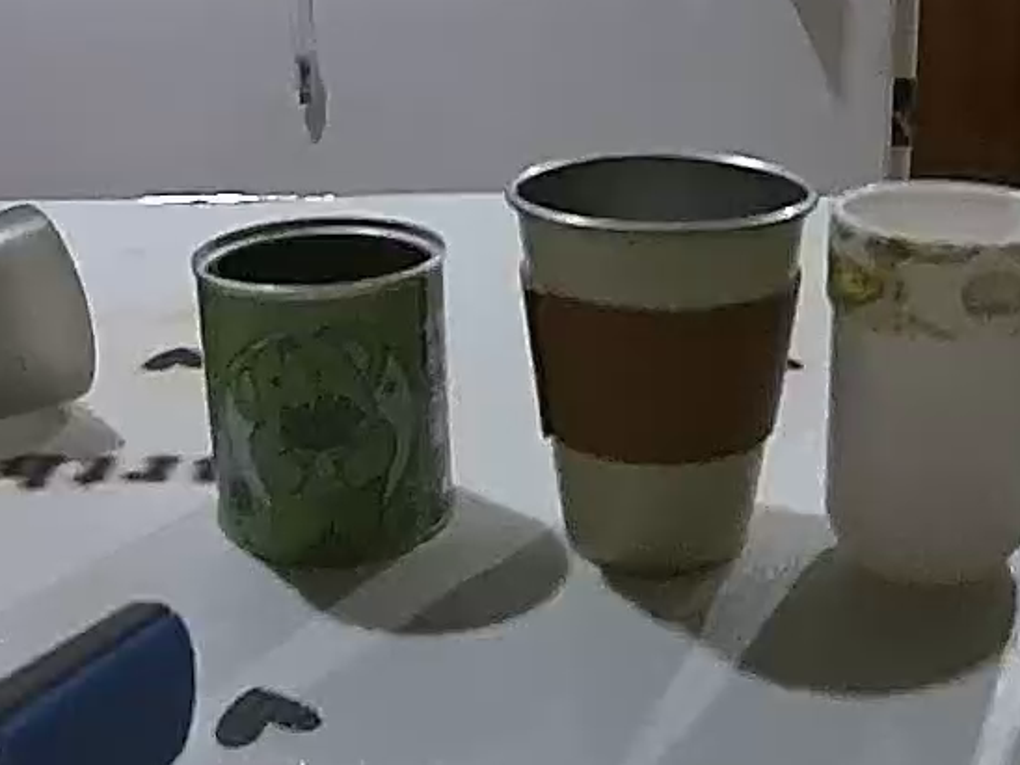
Would a 3 cm gap between the fingers be too small for the green tin at column 326, row 311?
A) Yes
B) No
=> A
left or right: which way does the green tin at column 326, row 311 go to reach the white cup at column 948, row 278?
A) left
B) right
=> B
